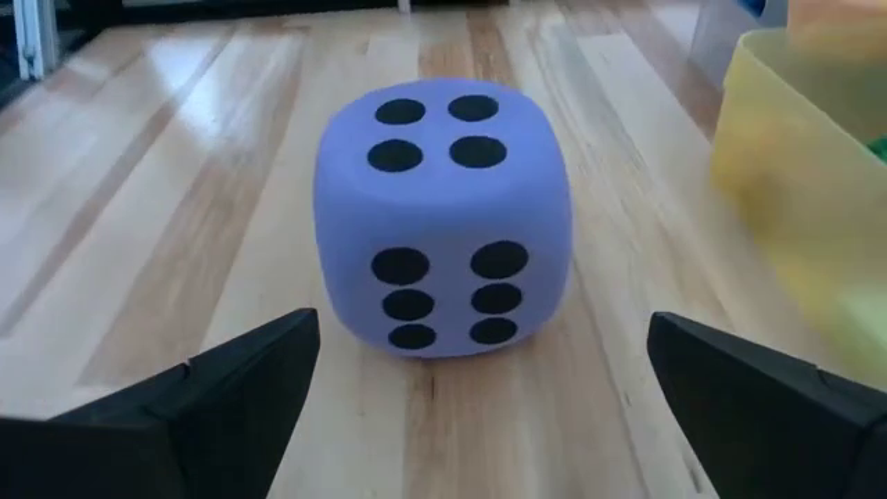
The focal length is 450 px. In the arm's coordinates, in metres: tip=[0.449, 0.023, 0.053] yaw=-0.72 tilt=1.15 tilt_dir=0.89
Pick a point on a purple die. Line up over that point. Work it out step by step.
Purple die: at (441, 187)
Where the gripper would land: (491, 439)
Gap right in the picture ≈ -0.010 m
Gap up in the picture ≈ 0.037 m
Picture right, in the arm's axes = (cos(yaw), sin(yaw)) = (cos(-0.72), sin(-0.72)) = (0.752, -0.659)
Picture up, in the arm's axes = (-sin(yaw), cos(yaw)) = (0.659, 0.752)
Move = gap right * picture right + gap up * picture up = -0.010 * (0.752, -0.659) + 0.037 * (0.659, 0.752) = (0.017, 0.034) m
Target = tip + move = (0.449, 0.023) + (0.017, 0.034) = (0.466, 0.057) m
Distance to move = sqrt(0.017^2 + 0.034^2) = 0.038 m
Already lined up (within 0.02 m)? 0.038 >= 0.02, so no
